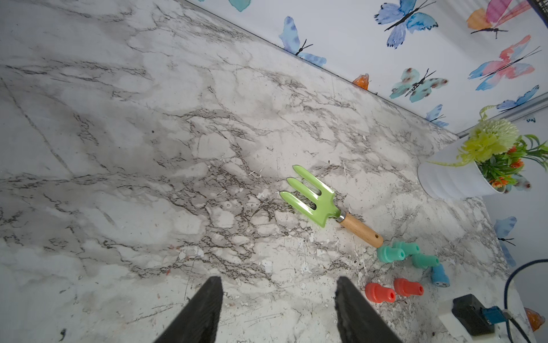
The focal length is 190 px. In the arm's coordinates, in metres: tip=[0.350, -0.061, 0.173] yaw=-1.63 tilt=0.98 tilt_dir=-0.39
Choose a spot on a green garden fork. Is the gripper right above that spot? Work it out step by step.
Green garden fork: pixel (326, 210)
Where the gripper would land: (216, 275)
Error right in the image: about 0.164 m
Error up in the image: about 0.090 m
Image right, in the arm's axes = (cos(yaw), sin(yaw)) = (cos(-1.63), sin(-1.63)) = (-0.059, -0.998)
Image up, in the arm's axes = (-sin(yaw), cos(yaw)) = (0.998, -0.059)
Move = error right * image right + error up * image up = 0.164 * (-0.059, -0.998) + 0.090 * (0.998, -0.059) = (0.080, -0.169) m
Target = tip + move = (0.350, -0.061) + (0.080, -0.169) = (0.430, -0.230) m
Length of the move = sqrt(0.080^2 + (-0.169)^2) = 0.187 m
Lined up (within 0.02 m)? 0.187 >= 0.02, so no
